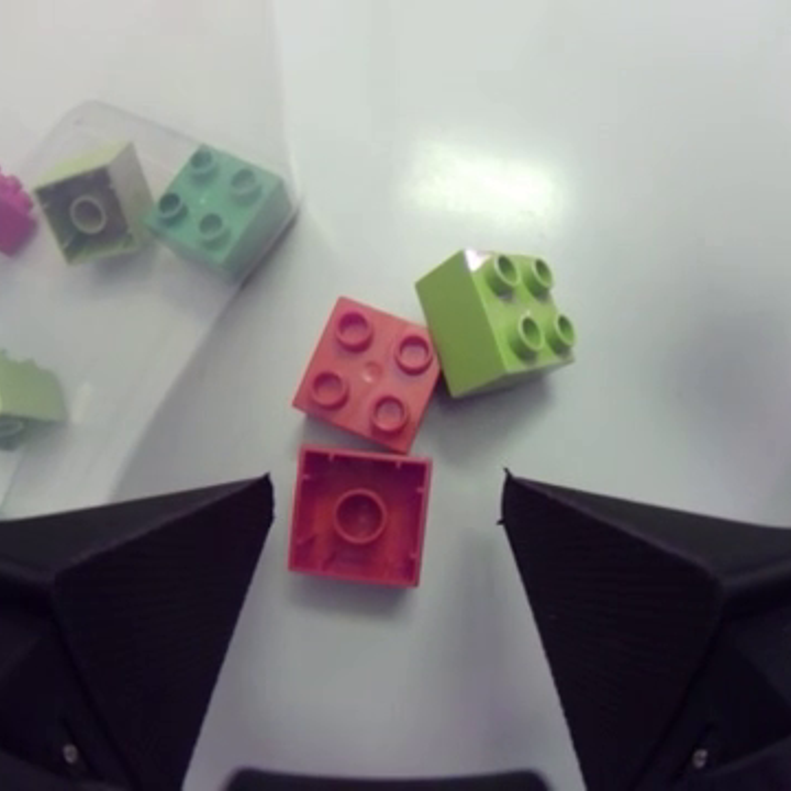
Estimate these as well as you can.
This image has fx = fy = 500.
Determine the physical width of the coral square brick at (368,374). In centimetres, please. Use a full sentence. The real width of the coral square brick at (368,374) is roughly 3.2 cm.
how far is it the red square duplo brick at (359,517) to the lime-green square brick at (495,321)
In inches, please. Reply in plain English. Straight-line distance, the red square duplo brick at (359,517) to the lime-green square brick at (495,321): 2.3 in.
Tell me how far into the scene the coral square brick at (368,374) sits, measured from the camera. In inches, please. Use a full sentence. From where the picture was taken, the coral square brick at (368,374) is about 4.9 in away.
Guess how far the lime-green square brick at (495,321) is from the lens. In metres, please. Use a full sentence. The depth of the lime-green square brick at (495,321) is 0.111 m.
